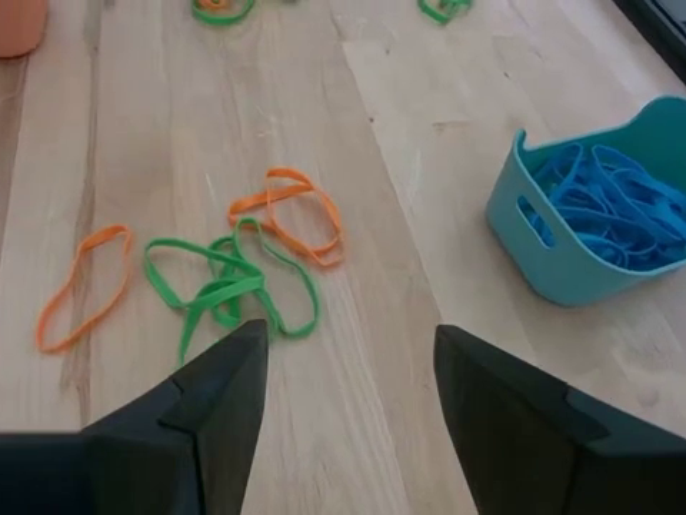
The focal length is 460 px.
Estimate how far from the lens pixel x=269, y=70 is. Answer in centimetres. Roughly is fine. 35 cm
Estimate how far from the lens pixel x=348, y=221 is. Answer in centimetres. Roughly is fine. 29 cm
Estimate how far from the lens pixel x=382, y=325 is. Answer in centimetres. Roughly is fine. 26 cm
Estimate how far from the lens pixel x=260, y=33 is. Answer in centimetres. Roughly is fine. 37 cm
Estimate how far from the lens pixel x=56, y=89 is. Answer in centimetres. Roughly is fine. 30 cm
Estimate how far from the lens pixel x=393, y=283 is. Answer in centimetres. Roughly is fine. 27 cm
